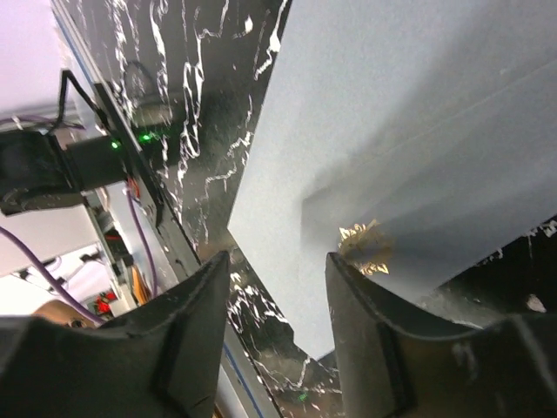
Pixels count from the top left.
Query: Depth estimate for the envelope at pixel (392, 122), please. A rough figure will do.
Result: 4 in.
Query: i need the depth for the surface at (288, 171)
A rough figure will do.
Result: 7 in.
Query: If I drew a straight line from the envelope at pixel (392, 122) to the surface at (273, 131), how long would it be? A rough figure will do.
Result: 3 in.
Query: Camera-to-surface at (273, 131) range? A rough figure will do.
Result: 7 in.
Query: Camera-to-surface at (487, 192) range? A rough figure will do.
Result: 4 in.
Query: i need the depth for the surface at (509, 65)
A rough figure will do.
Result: 3 in.
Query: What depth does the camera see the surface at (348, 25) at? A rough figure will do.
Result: 4 in.
